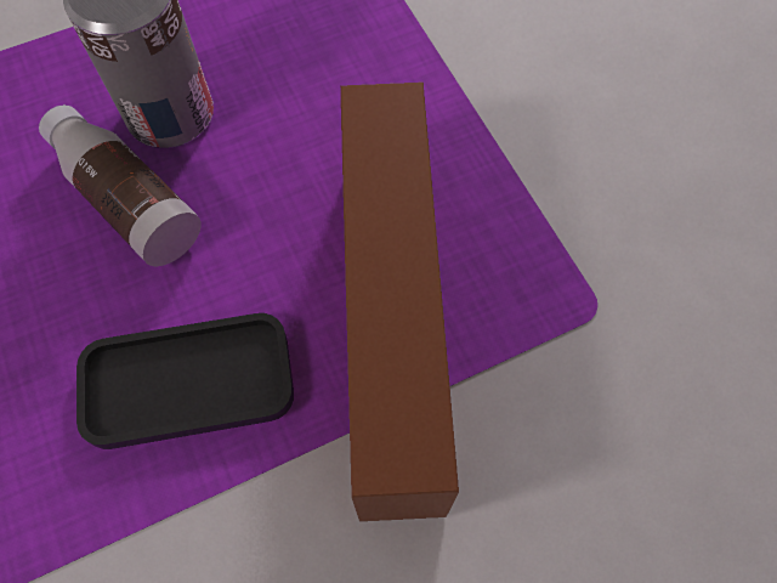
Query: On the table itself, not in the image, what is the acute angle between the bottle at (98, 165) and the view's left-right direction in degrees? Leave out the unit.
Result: 46
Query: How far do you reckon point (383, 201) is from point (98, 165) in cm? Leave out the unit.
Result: 20.2
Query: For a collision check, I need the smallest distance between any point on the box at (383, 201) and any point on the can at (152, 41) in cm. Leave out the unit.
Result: 11.1
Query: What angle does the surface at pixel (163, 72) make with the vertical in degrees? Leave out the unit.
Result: 0
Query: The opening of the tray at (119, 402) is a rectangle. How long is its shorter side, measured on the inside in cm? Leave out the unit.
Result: 5.9
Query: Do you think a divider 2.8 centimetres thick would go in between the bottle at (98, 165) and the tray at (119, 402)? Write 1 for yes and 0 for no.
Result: 1
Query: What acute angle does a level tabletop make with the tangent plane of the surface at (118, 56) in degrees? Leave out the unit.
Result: 90
